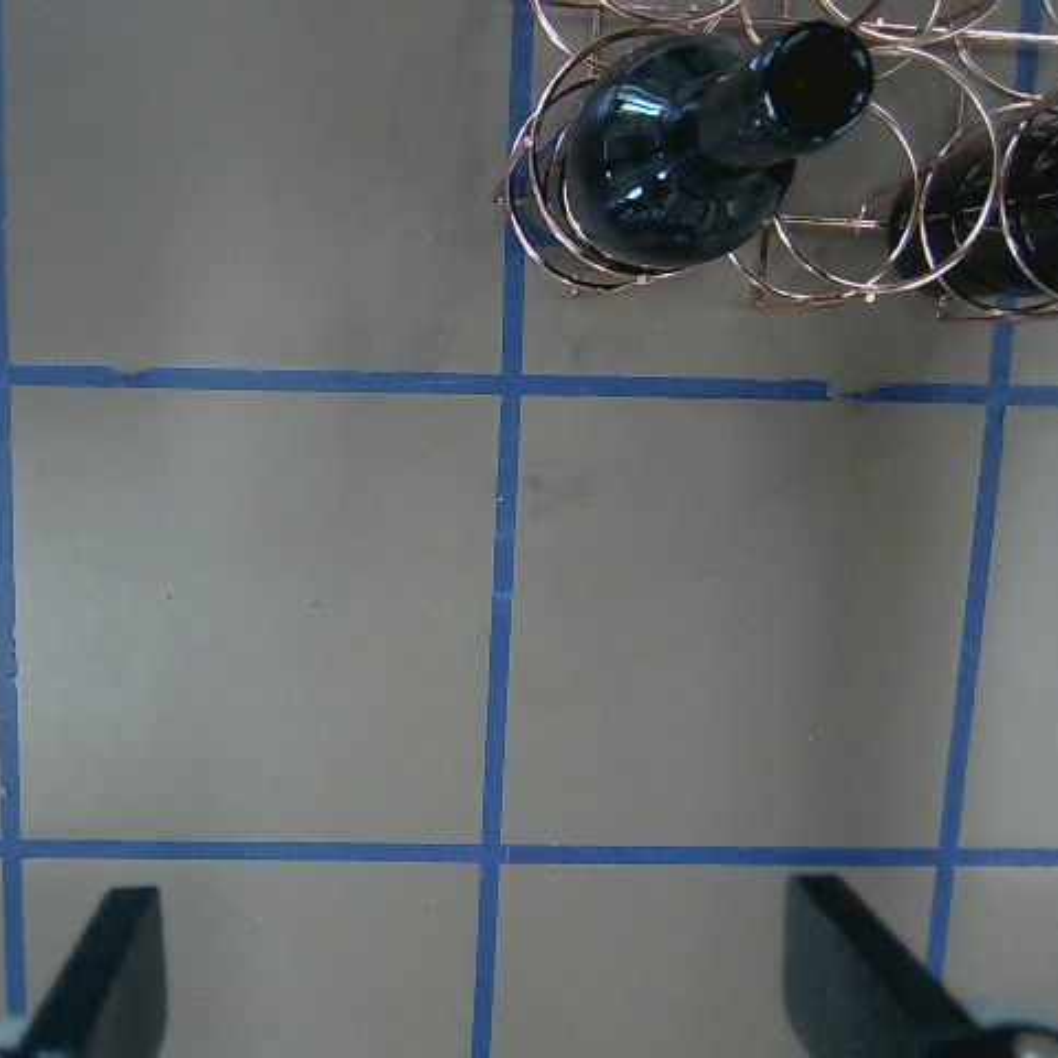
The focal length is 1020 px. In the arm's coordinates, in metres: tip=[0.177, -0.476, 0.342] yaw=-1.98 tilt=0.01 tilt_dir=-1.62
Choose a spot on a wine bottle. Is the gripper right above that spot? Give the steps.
Wine bottle: pixel (686, 137)
Going straight down, the gripper lands at: (411, 584)
Error right in the picture ≈ 0.074 m
Error up in the picture ≈ 0.155 m
Picture right, in the arm's axes = (cos(yaw), sin(yaw)) = (cos(-1.98), sin(-1.98)) = (-0.398, -0.917)
Picture up, in the arm's axes = (-sin(yaw), cos(yaw)) = (0.917, -0.398)
Move = error right × picture right + error up × picture up = 0.074 × (-0.398, -0.917) + 0.155 × (0.917, -0.398) = (0.113, -0.130) m
Goal = tip + move = (0.177, -0.476) + (0.113, -0.130) = (0.290, -0.606) m
Distance to move = √(0.113² + (-0.130)²) = 0.172 m
Lined up (within 0.02 m)? 0.172 ≥ 0.02, so no
